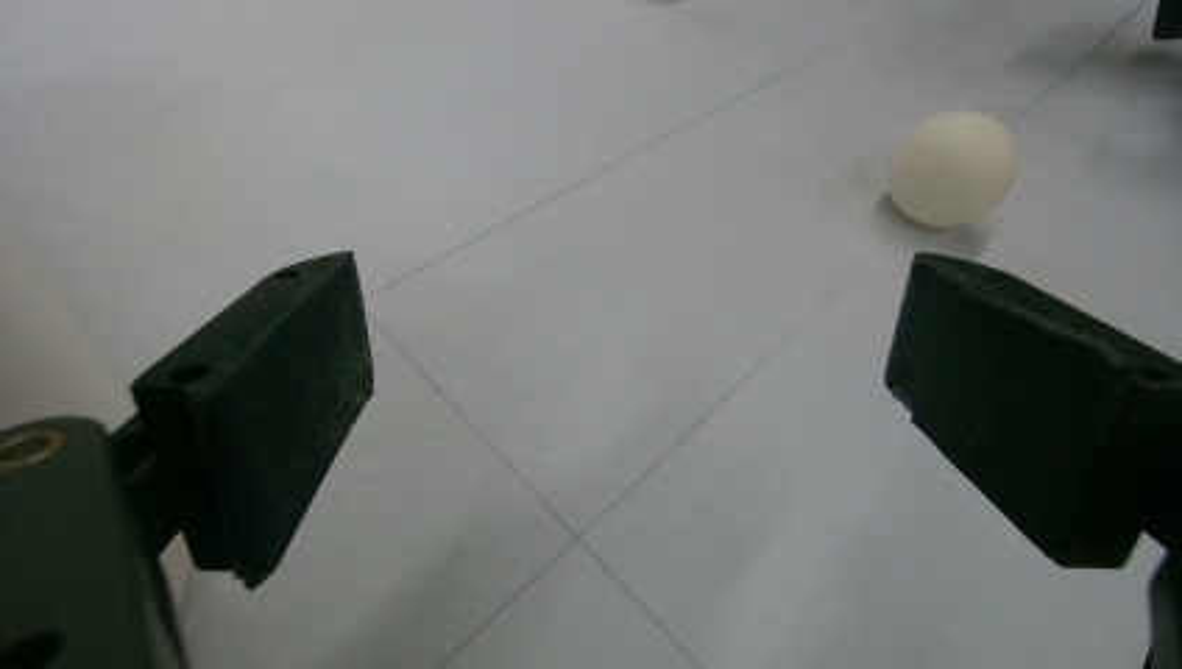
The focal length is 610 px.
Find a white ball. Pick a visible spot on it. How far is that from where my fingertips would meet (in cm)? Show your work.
Where the fingertips would meet: at (617, 308), depth ≈ 10.8 cm
White ball: at (954, 165), depth ≈ 20.1 cm
Forward = object depth - fingertip depth = 20.1 - 10.8 = 9.3 cm
Right of the fingertips ≈ 11.7 cm
Down from the fingertips ≈ -5.2 cm
Total distance = sqrt(forward^2 + right^2 + down^2) = sqrt(9.3^2 + 11.7^2 + (-5.2)^2) = 15.8 cm
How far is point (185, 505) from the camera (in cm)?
6.5
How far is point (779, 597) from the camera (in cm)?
13.5
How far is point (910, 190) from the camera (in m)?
0.212
